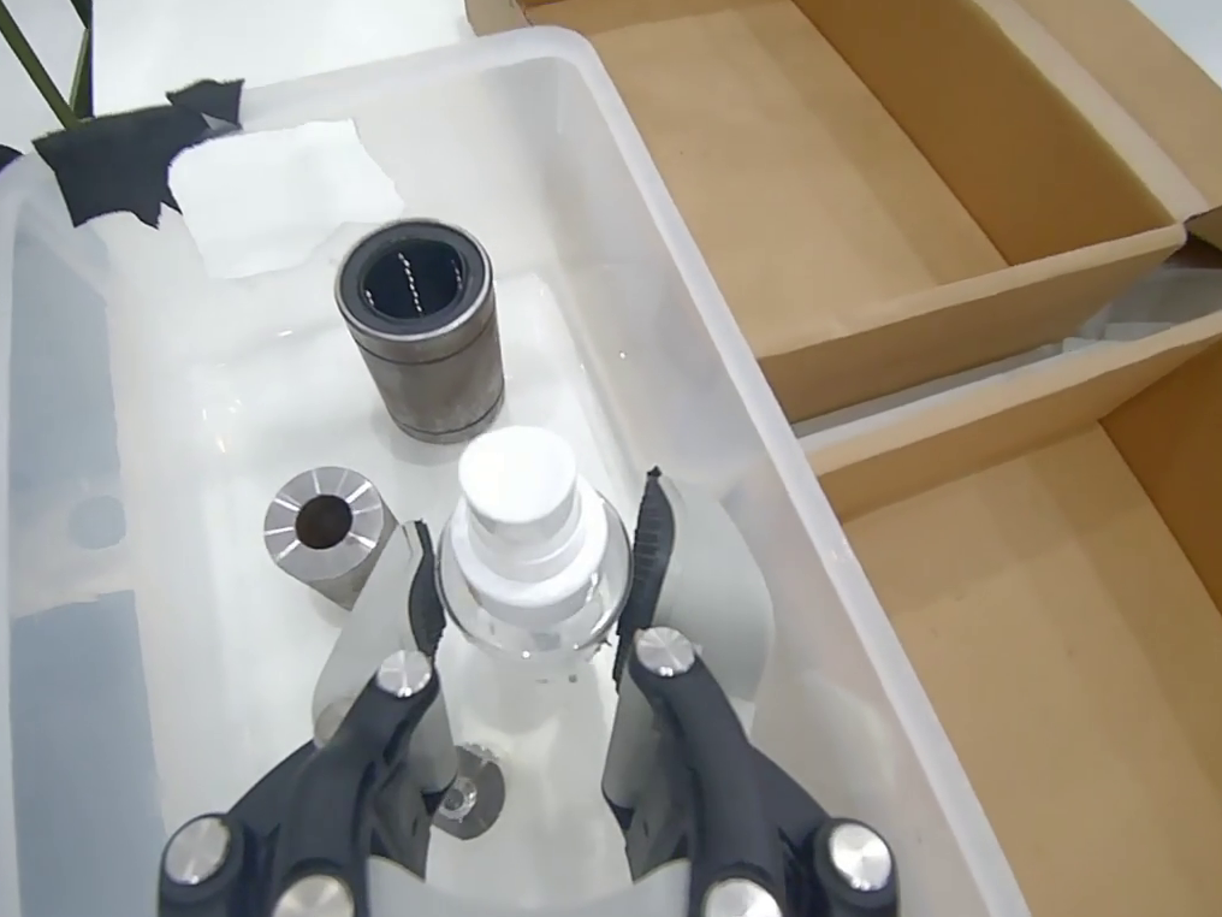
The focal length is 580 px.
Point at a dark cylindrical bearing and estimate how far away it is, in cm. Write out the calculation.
Location: (415, 285)
Endpoints: (407, 220), (432, 442)
Apparent span = sqrt((432 - 407)^2 + (442 - 220)^2) = 223 px
Actual span ≈ 8.0 cm
Distance from the camera = focal length * actual span / apparent span = 580 * 8.0 / 223 = 20.8 cm
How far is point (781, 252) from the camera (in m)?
0.272
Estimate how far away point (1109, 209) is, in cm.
22.1
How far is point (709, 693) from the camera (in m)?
0.084
